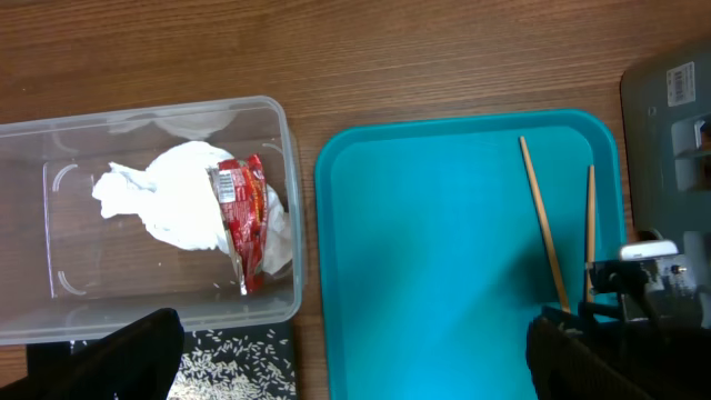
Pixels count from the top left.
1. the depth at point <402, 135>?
That's 381 mm.
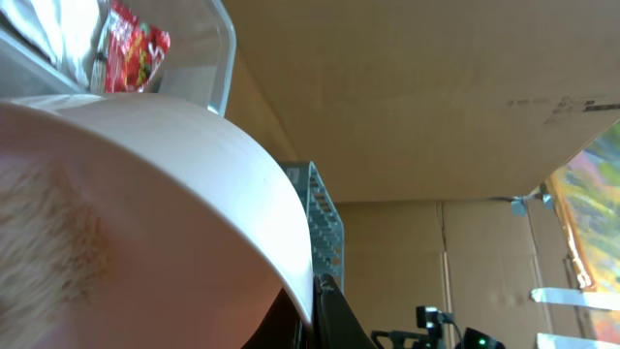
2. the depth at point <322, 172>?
That's 1036 mm.
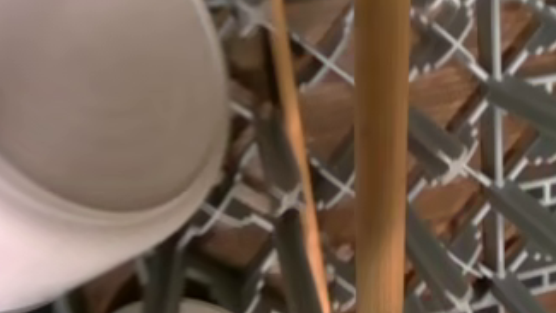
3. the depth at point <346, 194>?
That's 256 mm.
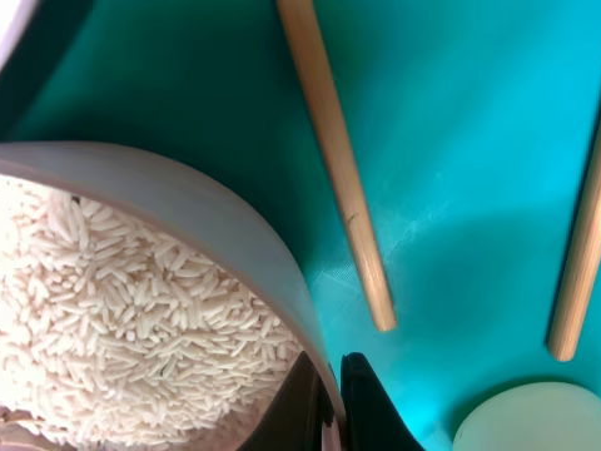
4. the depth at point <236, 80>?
That's 89 mm.
